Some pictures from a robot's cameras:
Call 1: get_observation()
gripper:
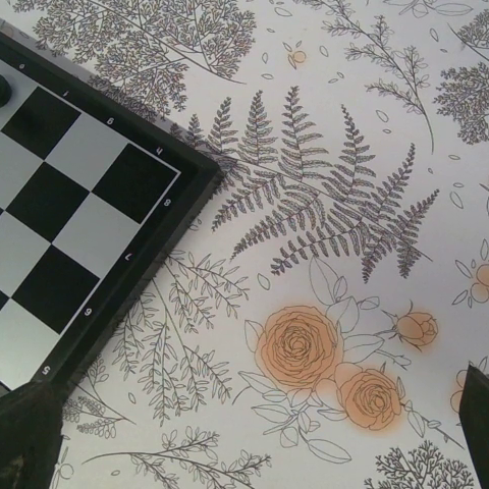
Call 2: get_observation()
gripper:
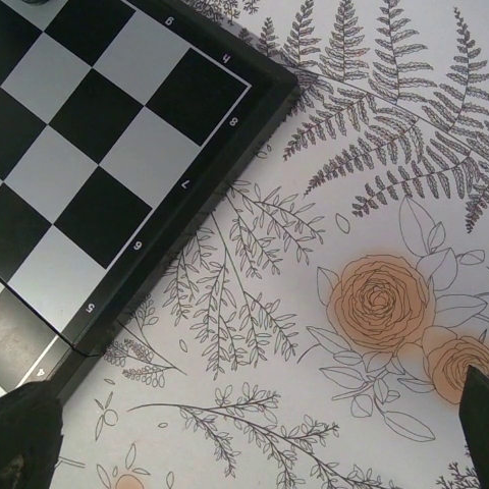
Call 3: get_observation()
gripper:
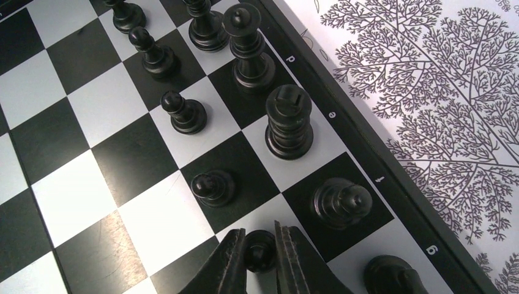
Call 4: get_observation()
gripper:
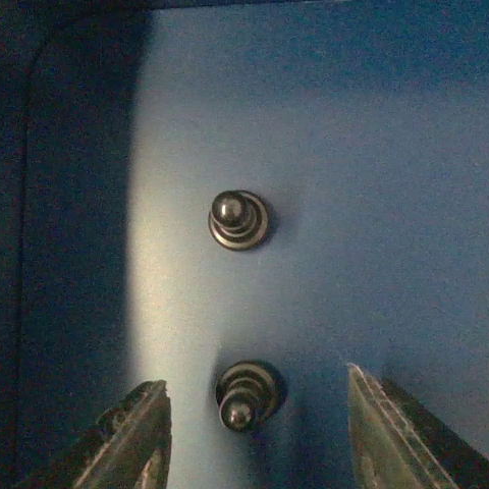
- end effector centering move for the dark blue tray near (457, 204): right: 4.8 cm, then up: 3.4 cm
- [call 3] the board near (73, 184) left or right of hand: left
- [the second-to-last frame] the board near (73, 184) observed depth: 11.7 cm
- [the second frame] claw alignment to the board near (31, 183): left: 10.4 cm, then up: 1.6 cm
